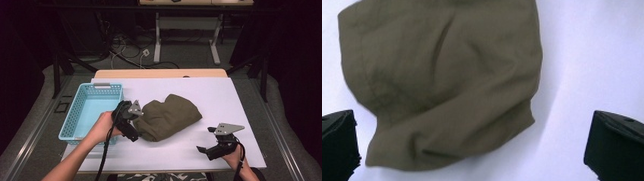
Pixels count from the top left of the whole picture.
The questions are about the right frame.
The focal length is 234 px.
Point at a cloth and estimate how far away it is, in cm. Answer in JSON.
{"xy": [441, 70], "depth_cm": 18.4}
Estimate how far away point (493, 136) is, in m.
0.182
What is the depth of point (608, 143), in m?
0.080
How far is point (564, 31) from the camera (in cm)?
23.6
